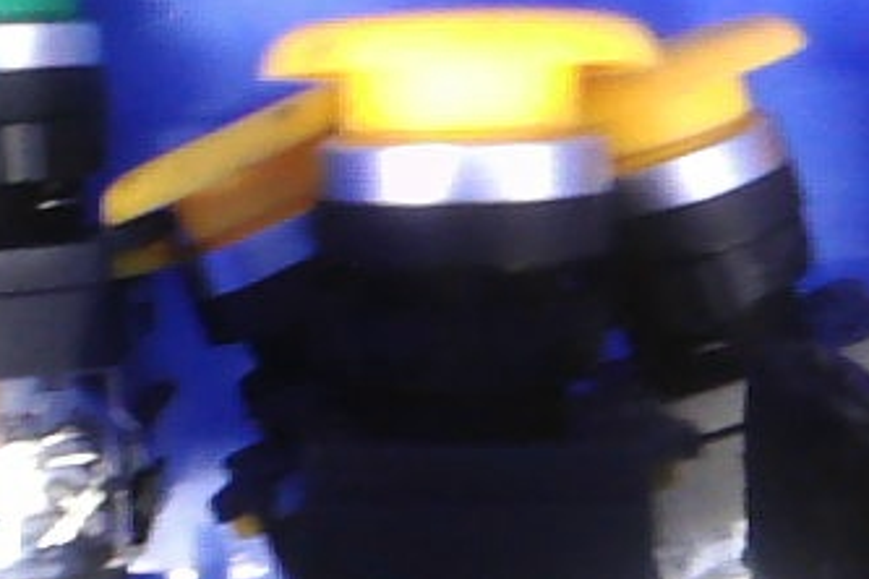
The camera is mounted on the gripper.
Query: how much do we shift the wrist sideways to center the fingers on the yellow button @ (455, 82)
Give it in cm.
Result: 1.0 cm to the right
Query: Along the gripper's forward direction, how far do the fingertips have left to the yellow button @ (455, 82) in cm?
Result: 1.3 cm
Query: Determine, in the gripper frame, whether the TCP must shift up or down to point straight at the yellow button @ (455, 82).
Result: up
